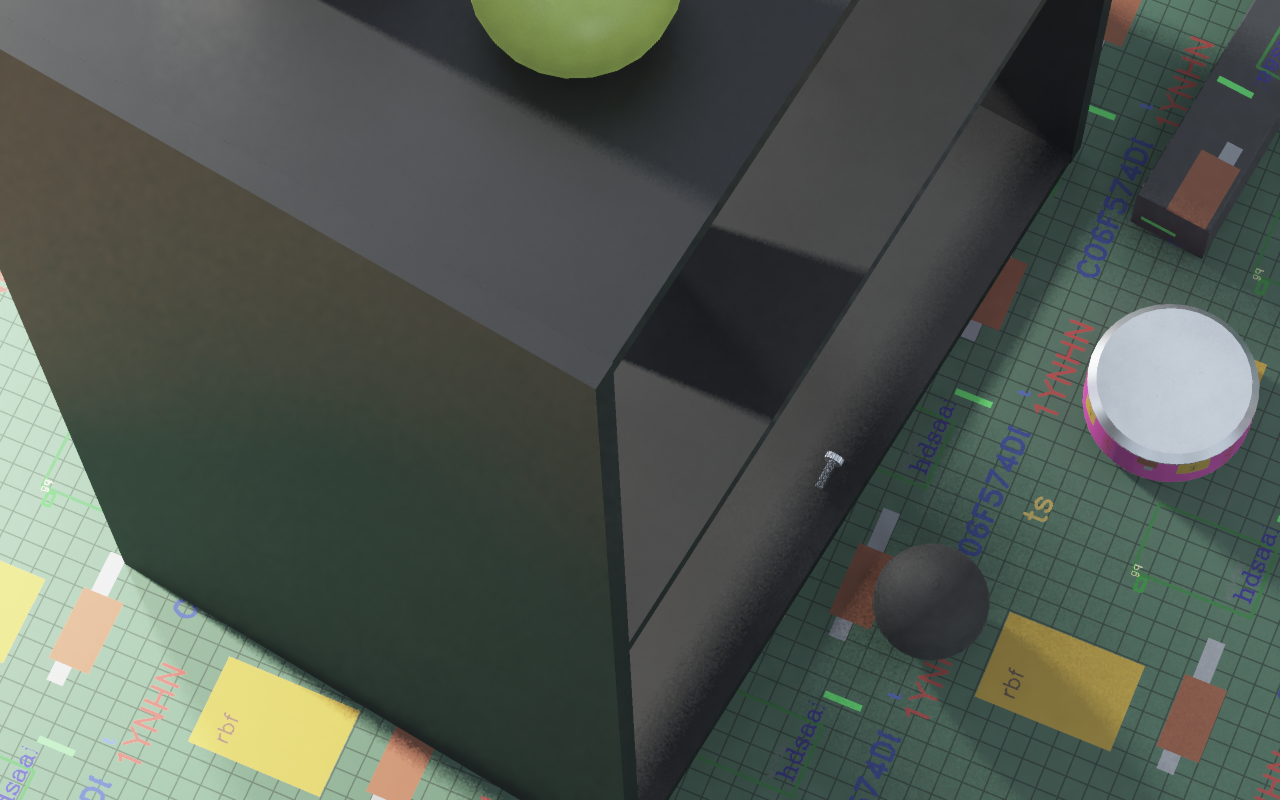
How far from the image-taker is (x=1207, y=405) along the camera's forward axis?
1.992 meters

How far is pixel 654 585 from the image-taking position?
1656 millimetres

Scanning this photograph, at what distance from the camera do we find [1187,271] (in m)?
2.056

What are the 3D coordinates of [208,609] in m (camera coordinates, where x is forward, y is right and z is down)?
(1.990, -0.212, 0.103)

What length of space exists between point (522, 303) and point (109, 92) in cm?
16.3

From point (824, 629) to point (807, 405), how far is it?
11.4cm

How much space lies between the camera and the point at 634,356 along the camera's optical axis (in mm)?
1691

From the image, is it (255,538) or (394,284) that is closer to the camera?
(394,284)

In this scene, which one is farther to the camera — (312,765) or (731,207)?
(312,765)

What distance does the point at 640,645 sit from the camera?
6.490 feet

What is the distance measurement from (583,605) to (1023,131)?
1.881 ft

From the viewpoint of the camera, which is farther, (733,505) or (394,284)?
(733,505)

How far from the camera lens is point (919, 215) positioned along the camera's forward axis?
6.747 ft

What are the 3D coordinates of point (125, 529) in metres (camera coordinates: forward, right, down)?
(1.939, -0.247, 0.062)

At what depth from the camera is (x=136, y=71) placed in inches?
54.74

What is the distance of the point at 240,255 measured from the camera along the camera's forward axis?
1443mm

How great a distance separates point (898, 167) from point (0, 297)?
55.5cm

